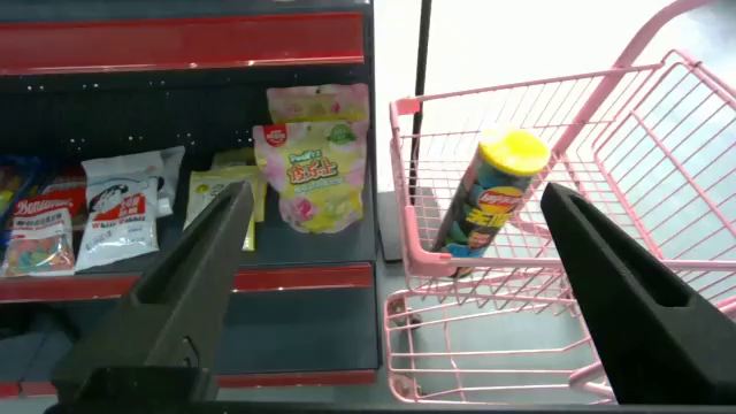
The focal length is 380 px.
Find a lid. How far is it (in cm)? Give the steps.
Pixel: (514, 151)
Opposite edges: (480, 152), (549, 152)
Size in the image = 549 - 480 = 69 px
Physical size ≈ 6.4 cm
Distance from the camera = focal length × physical size / size in the image = 380 × 6.4 / 69 = 35.2 cm
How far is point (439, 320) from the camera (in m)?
1.10
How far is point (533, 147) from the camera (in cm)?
35.9
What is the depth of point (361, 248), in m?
0.65
